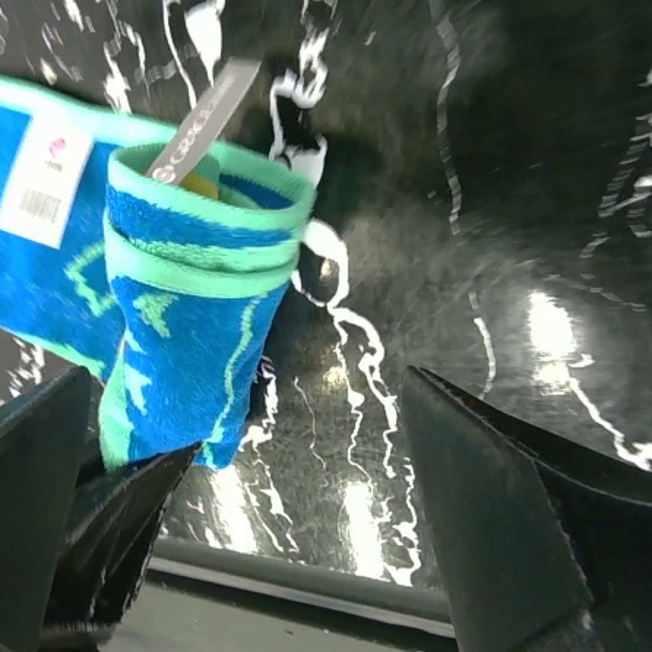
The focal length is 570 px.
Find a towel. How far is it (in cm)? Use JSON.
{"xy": [161, 282], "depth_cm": 17.3}
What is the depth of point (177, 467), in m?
0.235
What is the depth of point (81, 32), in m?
0.233
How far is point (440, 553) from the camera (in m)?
0.120
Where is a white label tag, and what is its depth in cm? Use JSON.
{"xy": [54, 151], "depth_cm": 24.8}
